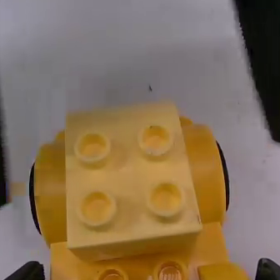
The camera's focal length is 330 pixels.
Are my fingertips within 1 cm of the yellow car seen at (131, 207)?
no
